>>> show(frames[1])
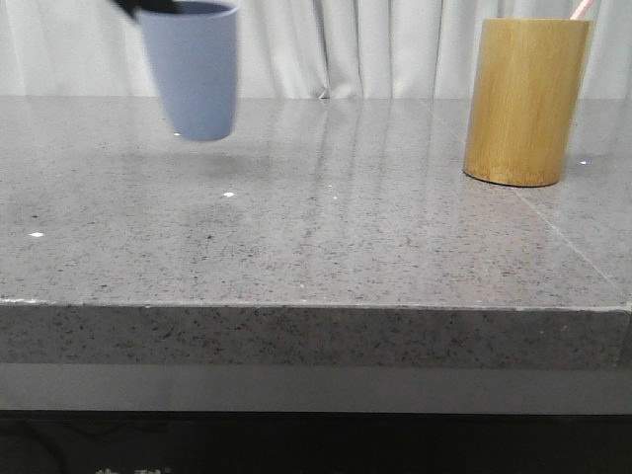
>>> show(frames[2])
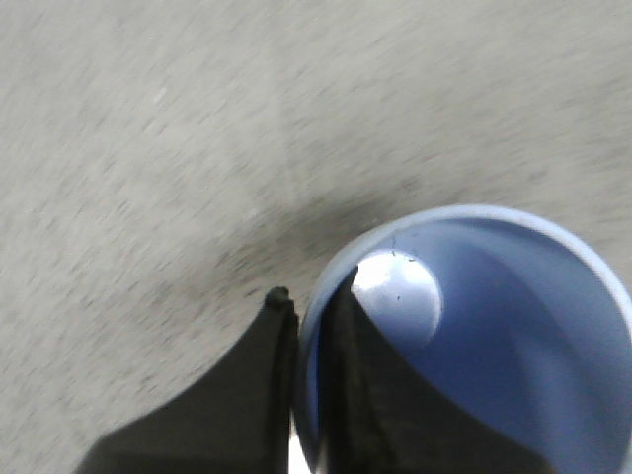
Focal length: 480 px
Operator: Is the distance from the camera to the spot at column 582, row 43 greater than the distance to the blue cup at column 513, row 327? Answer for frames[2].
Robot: Yep.
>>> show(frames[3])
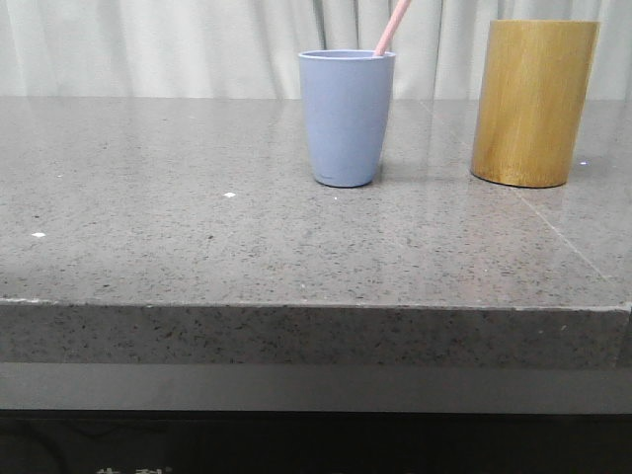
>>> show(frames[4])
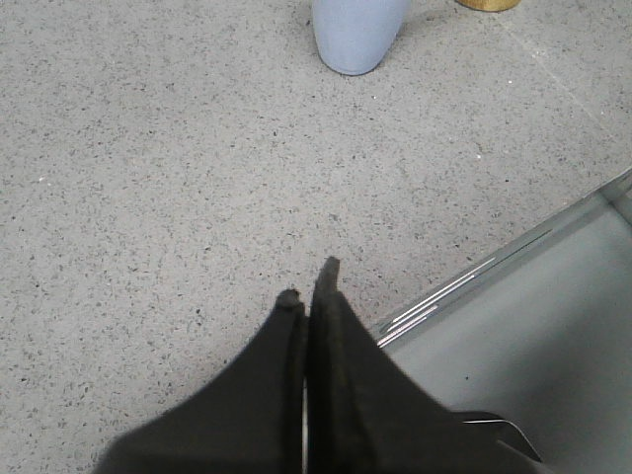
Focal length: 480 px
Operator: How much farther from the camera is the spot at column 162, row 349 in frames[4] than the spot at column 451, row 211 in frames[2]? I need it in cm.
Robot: 16.7
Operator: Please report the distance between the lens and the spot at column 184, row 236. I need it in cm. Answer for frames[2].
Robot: 26.6
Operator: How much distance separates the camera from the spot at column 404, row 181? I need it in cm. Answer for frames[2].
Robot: 26.3
